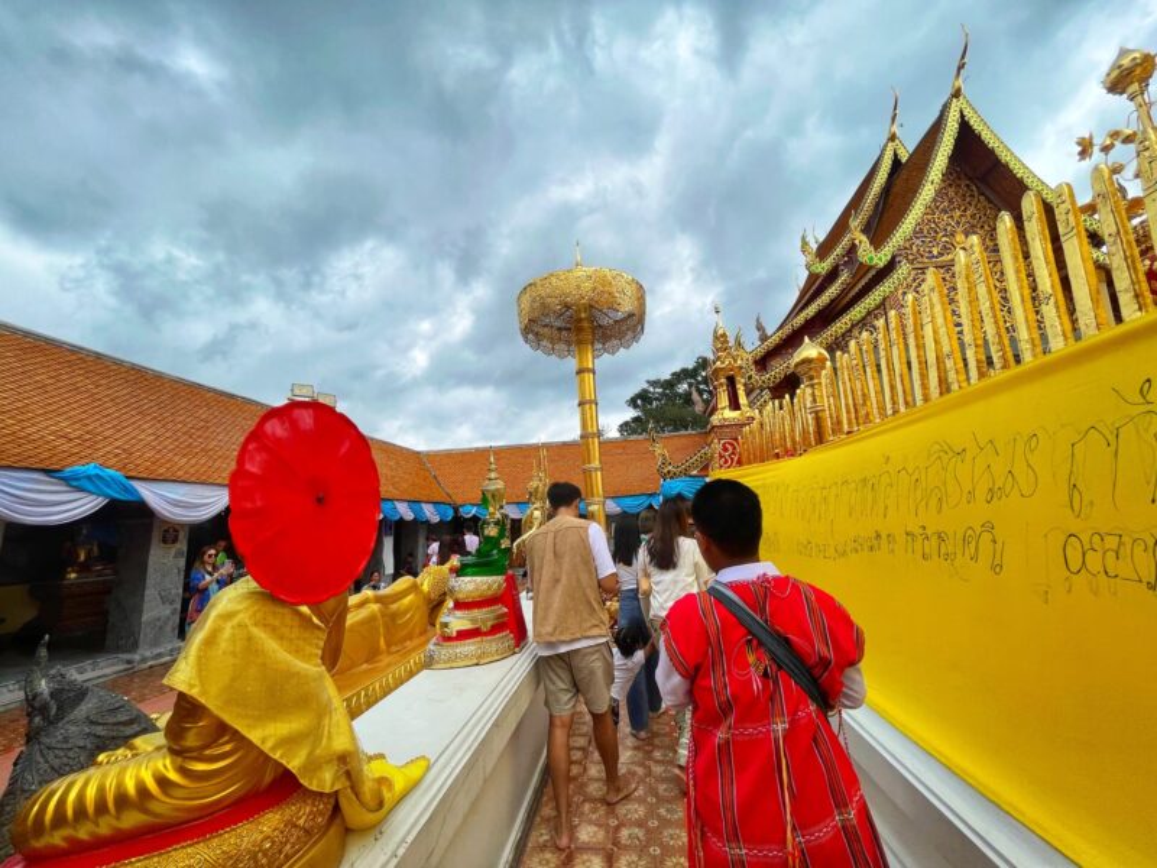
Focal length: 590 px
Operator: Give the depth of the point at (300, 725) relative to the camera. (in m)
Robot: 1.53 m
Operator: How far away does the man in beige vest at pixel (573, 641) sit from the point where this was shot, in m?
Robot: 2.77 m
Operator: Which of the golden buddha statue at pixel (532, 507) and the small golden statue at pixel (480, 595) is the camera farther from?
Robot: the golden buddha statue
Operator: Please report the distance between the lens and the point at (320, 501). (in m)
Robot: 1.66 m
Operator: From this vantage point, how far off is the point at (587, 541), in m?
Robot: 2.84 m
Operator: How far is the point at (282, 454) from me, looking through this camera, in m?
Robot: 1.62 m
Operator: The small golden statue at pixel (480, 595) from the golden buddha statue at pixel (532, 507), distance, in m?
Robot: 0.86 m
